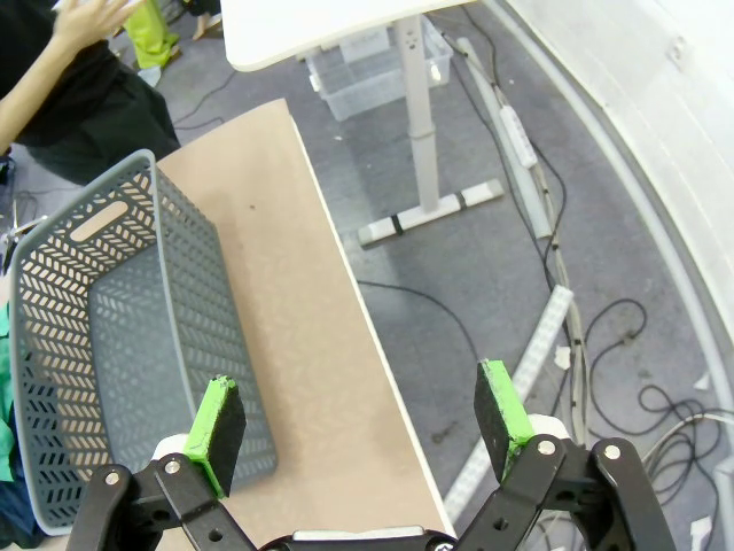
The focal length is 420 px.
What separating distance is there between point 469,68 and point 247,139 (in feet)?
4.635

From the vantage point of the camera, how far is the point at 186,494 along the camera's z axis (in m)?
0.080

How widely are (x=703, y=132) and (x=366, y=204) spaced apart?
111.3 cm

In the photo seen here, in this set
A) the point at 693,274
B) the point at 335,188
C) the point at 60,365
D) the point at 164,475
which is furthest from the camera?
the point at 335,188

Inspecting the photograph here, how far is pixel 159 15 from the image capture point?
174.8cm

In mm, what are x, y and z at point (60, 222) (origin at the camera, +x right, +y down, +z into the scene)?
(-312, -65, 342)

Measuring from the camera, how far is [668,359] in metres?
1.055

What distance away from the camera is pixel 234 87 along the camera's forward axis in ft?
5.766

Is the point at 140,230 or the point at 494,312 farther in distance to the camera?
the point at 494,312

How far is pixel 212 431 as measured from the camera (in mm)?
106

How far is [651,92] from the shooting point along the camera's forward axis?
0.950 meters

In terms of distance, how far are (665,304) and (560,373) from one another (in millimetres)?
440

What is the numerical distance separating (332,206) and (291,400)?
1.163 m

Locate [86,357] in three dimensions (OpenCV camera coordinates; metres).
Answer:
(-0.326, 0.084, 0.407)

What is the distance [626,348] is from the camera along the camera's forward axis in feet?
3.624

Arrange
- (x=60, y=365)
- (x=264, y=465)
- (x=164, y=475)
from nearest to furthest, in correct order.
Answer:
1. (x=164, y=475)
2. (x=264, y=465)
3. (x=60, y=365)

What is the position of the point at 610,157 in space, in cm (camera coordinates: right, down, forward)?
(88.6, -46.2, 128.5)

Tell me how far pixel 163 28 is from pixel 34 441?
2342 millimetres

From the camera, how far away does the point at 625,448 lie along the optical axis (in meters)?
0.084

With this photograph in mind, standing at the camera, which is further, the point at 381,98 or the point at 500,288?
the point at 381,98

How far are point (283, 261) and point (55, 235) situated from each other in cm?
25.4

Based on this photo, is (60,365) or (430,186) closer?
(60,365)

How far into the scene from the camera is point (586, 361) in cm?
112.7
